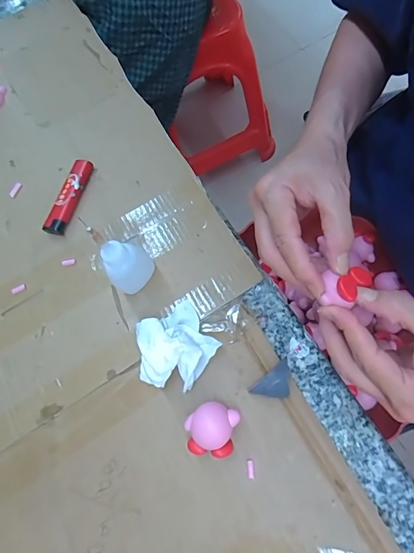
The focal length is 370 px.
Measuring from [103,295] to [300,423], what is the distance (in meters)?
0.189

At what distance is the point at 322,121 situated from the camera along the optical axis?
27.2cm

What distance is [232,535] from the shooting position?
0.897ft

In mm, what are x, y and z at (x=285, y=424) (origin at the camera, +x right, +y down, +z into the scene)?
(61, 108, 285)

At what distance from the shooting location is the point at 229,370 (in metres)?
0.301

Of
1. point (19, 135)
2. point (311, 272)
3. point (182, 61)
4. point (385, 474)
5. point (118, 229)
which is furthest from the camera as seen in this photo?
point (182, 61)

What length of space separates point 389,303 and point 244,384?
13.0 centimetres

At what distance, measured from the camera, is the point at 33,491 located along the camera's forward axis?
30.1cm

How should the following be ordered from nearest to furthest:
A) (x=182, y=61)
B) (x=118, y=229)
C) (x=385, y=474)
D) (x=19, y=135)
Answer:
(x=385, y=474), (x=118, y=229), (x=19, y=135), (x=182, y=61)

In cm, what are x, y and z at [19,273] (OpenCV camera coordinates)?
(-16.2, -0.6, 35.1)

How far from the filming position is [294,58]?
1.156 meters

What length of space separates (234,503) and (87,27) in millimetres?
494

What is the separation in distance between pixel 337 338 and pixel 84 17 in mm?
452

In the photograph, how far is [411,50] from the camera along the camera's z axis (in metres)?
0.254

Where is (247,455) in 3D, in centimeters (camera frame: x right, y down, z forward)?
(3.2, 12.6, 28.3)

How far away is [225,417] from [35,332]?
0.174m

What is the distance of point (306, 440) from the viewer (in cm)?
28.0

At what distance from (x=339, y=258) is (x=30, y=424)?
0.261 metres

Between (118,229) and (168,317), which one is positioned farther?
(118,229)

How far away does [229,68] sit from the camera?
0.813 meters

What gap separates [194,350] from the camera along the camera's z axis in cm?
28.8

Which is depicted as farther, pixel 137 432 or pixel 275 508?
pixel 137 432
